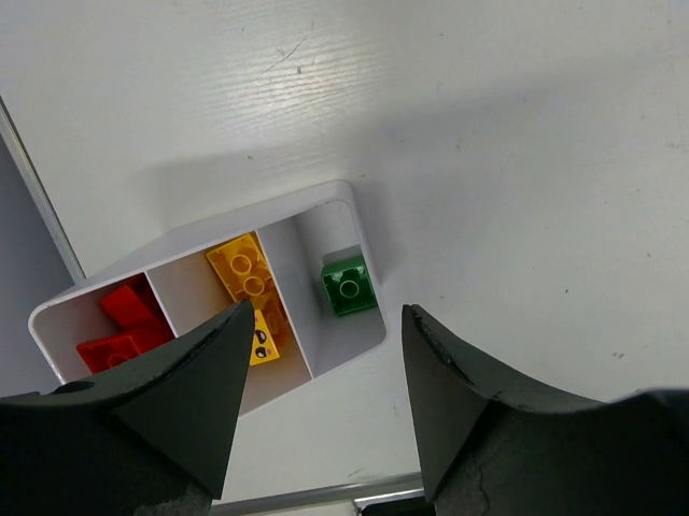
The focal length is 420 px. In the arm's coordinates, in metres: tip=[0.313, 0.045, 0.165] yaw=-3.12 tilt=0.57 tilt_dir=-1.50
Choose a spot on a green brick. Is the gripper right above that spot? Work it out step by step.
Green brick: pixel (346, 278)
Going straight down, the gripper lands at: (344, 218)
Offset right in the picture ≈ 0.003 m
Offset up in the picture ≈ -0.038 m
Picture right, in the arm's axes = (cos(yaw), sin(yaw)) = (cos(-3.12), sin(-3.12)) = (-1.000, -0.022)
Picture up, in the arm's axes = (-sin(yaw), cos(yaw)) = (0.022, -1.000)
Move = offset right * picture right + offset up * picture up = 0.003 * (-1.000, -0.022) + (-0.038) * (0.022, -1.000) = (-0.004, 0.038) m
Target = tip + move = (0.313, 0.045) + (-0.004, 0.038) = (0.309, 0.083) m
Distance to move = sqrt((-0.004)^2 + 0.038^2) = 0.038 m
Lined up (within 0.02 m)? 0.038 >= 0.02, so no
